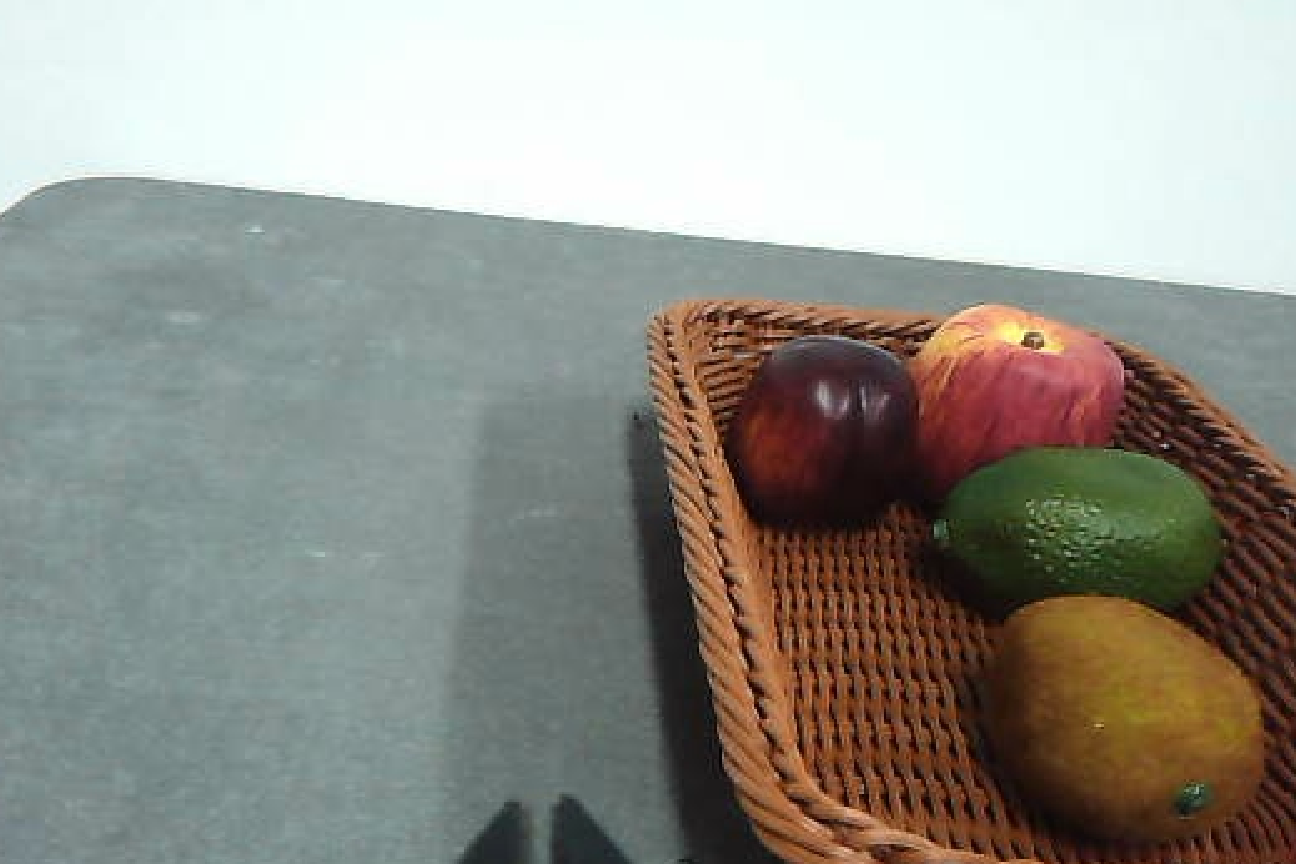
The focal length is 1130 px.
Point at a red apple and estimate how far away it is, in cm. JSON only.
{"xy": [1010, 378], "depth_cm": 36.8}
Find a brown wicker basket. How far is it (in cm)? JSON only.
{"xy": [842, 652], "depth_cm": 33.6}
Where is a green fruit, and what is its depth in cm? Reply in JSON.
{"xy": [1050, 520], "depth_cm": 32.9}
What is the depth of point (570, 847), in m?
0.108
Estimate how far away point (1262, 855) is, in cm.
27.9
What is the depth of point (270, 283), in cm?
57.1
